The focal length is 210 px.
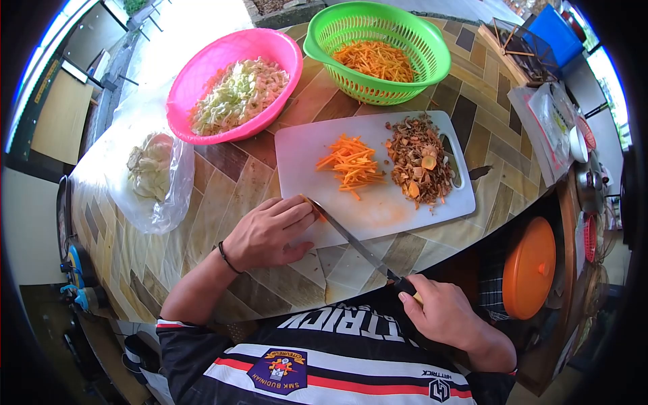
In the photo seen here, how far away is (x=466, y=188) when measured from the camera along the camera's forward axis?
12.11 inches

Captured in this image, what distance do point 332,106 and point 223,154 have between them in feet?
0.702

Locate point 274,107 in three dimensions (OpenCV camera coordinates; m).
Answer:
(-0.063, -0.119, 0.253)

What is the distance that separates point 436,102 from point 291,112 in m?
0.287

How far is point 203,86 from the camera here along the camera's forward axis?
332mm

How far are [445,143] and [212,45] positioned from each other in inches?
19.32

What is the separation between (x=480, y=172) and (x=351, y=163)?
27.1 centimetres

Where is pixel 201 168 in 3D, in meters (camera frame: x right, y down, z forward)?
(-0.223, -0.054, 0.336)

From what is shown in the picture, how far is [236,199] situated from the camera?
325 mm

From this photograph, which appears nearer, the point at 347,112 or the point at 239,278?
the point at 239,278

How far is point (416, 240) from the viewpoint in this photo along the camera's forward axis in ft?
1.006

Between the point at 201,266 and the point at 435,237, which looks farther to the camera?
the point at 435,237

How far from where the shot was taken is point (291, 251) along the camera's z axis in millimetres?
284

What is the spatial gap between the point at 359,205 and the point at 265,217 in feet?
0.458

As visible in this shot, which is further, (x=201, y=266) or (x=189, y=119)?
(x=189, y=119)

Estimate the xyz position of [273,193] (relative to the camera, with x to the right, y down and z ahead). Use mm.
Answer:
(-78, -6, 327)

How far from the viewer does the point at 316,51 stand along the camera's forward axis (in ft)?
0.736

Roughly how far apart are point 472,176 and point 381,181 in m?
0.196

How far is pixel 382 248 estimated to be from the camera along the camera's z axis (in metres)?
0.307

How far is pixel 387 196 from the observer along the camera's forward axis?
1.023ft

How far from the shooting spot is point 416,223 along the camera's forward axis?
0.998 feet
